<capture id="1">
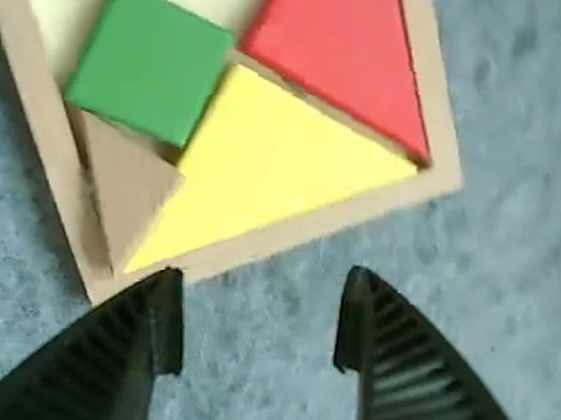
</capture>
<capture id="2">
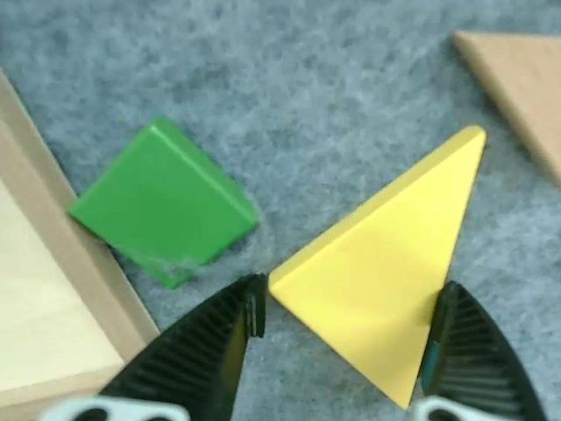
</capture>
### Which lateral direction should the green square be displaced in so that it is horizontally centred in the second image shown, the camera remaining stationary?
right

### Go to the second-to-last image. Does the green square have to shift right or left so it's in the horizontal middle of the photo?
right

